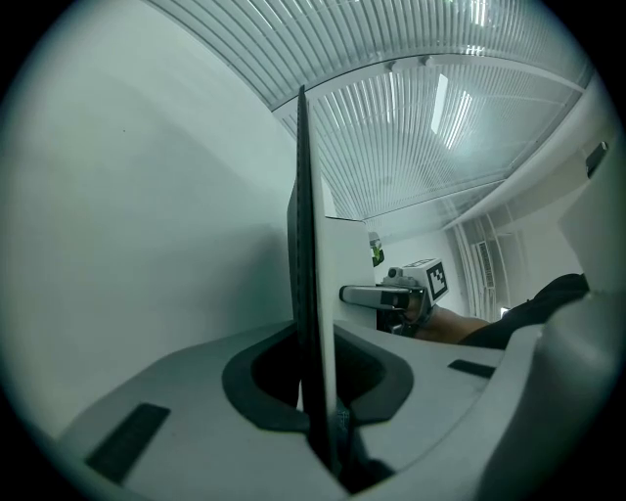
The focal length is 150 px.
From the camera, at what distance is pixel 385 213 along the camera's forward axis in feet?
5.382

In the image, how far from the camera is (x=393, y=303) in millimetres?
188

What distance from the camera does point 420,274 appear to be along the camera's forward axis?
0.200 m

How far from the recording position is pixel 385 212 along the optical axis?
1607mm

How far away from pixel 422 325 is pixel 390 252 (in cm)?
408.5

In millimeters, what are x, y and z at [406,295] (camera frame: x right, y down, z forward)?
(135, 65, 190)

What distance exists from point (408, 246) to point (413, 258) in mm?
388

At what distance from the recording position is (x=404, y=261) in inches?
145.73

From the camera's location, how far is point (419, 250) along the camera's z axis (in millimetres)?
3580

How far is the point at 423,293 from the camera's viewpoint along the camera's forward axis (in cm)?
18.7

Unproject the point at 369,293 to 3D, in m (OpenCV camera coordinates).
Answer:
(0.080, 0.061, 0.201)

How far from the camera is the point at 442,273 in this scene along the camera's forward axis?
0.202 metres

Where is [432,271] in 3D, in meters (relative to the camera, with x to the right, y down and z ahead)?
(0.190, 0.033, 0.197)

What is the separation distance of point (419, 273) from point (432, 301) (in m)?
0.050

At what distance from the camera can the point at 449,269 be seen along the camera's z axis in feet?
11.081

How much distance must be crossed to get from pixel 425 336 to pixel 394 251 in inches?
161.65
